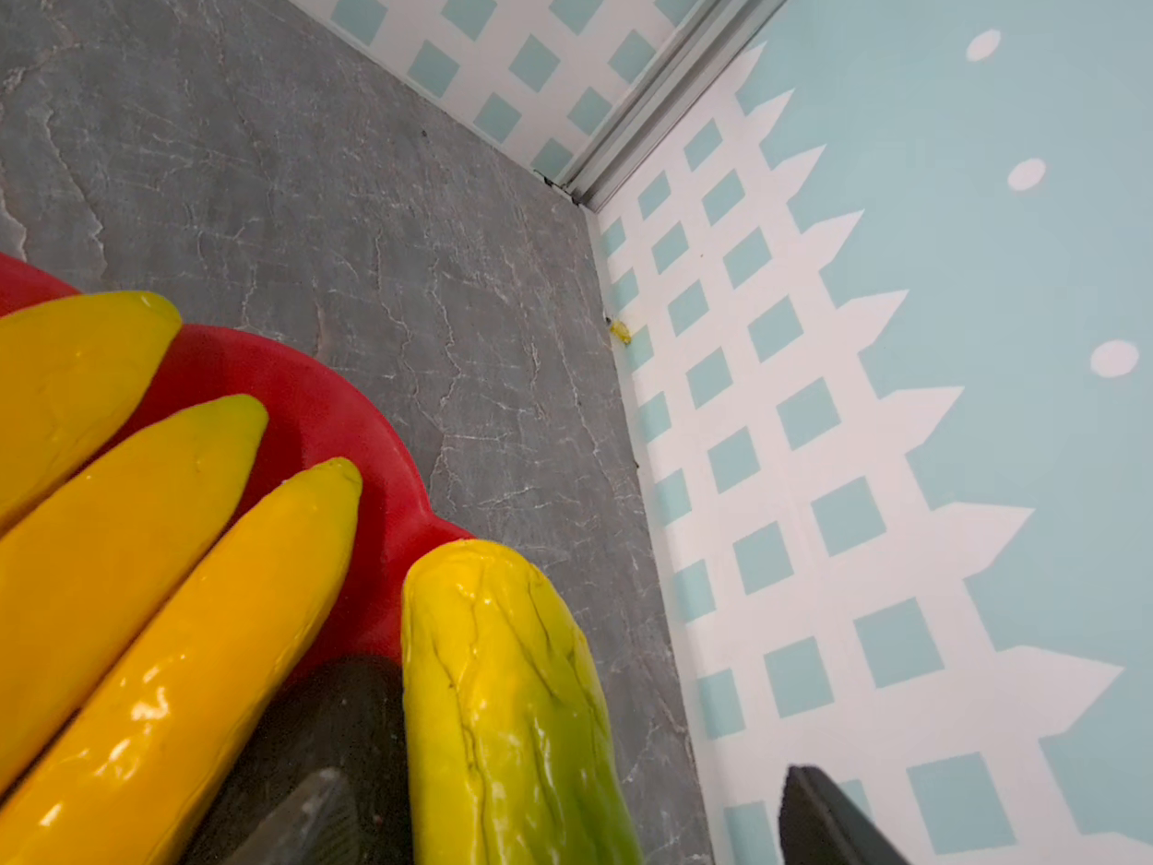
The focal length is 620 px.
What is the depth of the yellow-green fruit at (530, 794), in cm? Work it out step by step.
Actual size ≈ 4.5 cm
Edges: (412, 815), (617, 780)
Size in the image = √((617 − 412)² + (815 − 780)²) = 208 px
Distance from the camera = focal length × actual size ÷ size in the image = 620 × 4.5 ÷ 208 = 13.4 cm
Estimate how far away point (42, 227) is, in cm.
20.2
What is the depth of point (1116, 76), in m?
0.270
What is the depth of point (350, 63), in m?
0.369
